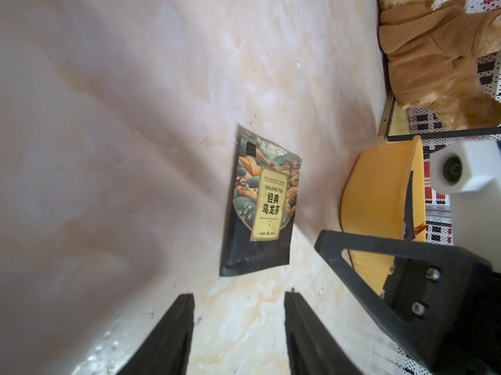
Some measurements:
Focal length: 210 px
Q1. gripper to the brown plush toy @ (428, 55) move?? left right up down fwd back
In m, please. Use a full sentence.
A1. The arm brings its fingertips to the brown plush toy @ (428, 55) by translating the gripper 0.280 m to the right, 0.108 m up and 0.292 m forward.

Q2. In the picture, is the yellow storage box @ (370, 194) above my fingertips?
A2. Yes.

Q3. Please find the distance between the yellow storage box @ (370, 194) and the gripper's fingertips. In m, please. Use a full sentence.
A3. The Euclidean distance from the gripper fingertips to the yellow storage box @ (370, 194) is 0.211 m.

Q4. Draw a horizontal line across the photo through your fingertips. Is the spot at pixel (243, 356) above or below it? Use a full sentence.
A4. In the photo, the spot at pixel (243, 356) is below the fingertips.

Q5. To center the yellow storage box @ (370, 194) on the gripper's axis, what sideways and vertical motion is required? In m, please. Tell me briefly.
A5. Move 0.150 m to the right and 0.028 m down.

